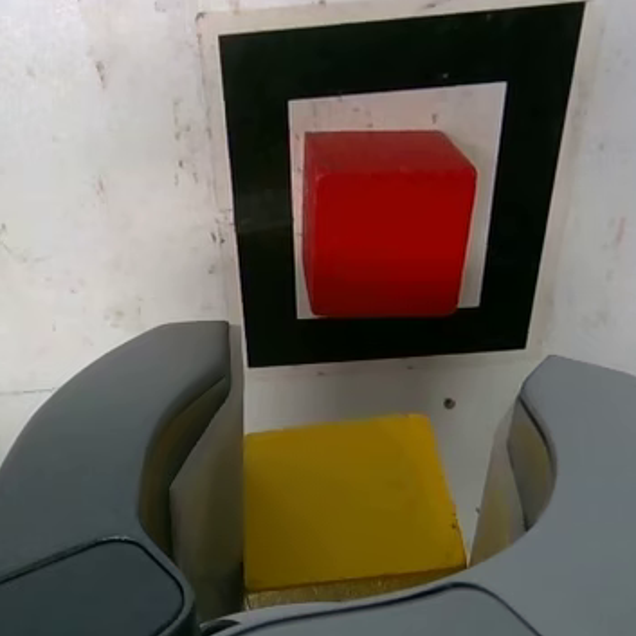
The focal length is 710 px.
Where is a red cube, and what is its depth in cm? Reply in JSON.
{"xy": [388, 206], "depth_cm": 17.6}
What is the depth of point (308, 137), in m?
0.201
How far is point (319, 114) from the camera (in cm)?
20.1
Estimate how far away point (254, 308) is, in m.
0.238
